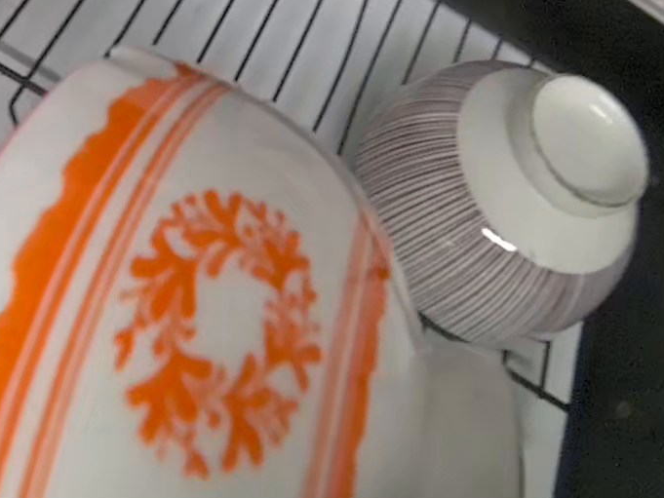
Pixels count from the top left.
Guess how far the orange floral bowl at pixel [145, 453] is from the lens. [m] 0.056 m.
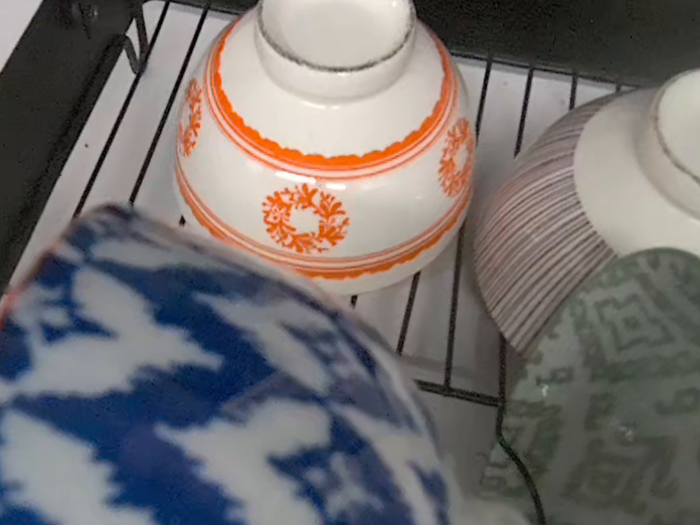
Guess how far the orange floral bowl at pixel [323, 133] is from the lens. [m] 0.211 m.
